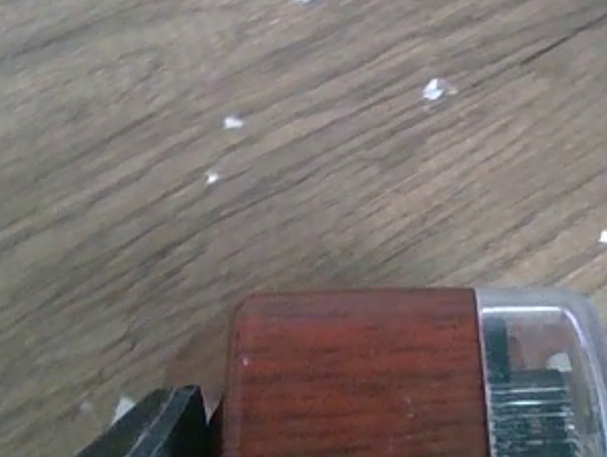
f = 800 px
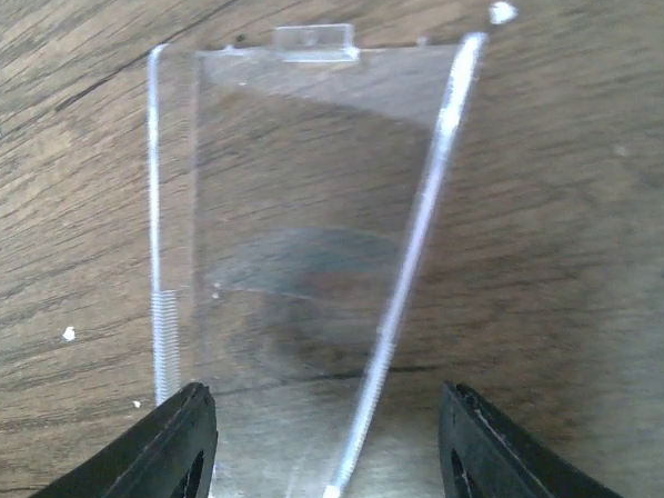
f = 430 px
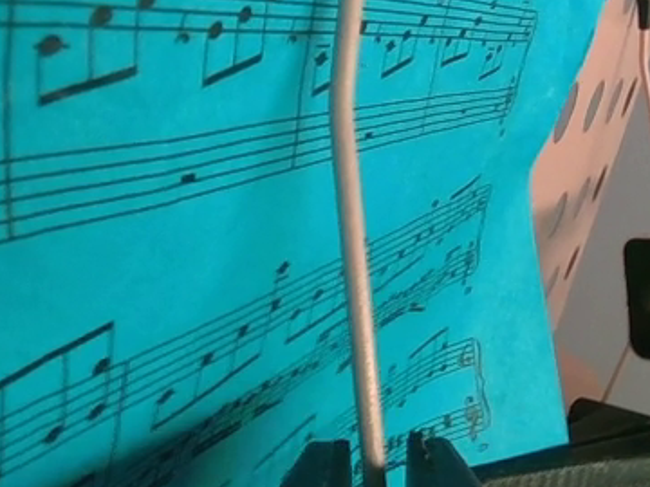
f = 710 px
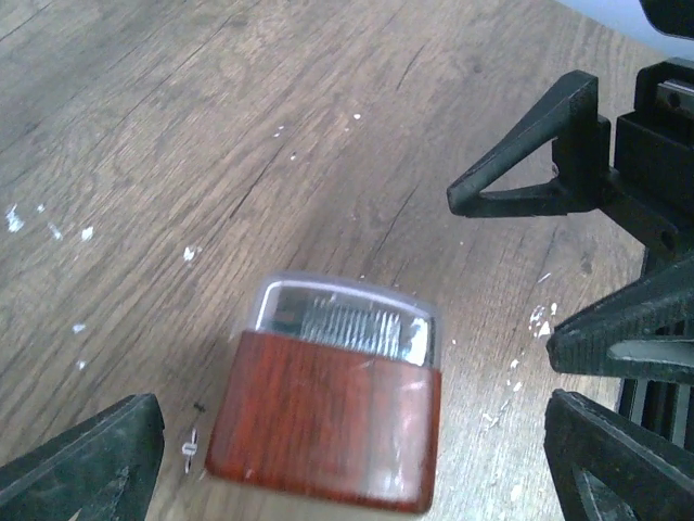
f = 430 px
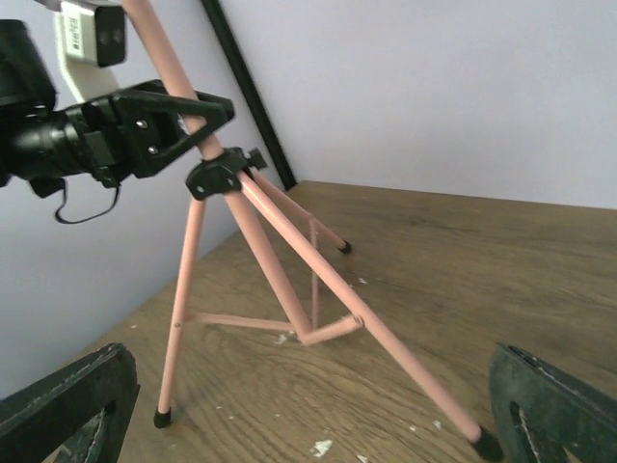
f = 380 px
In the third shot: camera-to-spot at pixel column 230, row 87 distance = 78mm
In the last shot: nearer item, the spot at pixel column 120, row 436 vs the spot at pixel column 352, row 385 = The spot at pixel column 120, row 436
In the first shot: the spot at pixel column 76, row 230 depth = 292mm
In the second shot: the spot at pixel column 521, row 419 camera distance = 93mm
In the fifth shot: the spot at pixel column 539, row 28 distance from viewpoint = 422mm
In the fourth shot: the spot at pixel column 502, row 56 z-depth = 417mm
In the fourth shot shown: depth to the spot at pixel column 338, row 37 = 389mm
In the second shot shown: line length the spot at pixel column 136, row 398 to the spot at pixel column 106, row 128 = 86mm
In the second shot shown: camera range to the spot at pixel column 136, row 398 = 131mm
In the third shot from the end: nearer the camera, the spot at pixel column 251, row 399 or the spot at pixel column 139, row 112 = The spot at pixel column 139, row 112
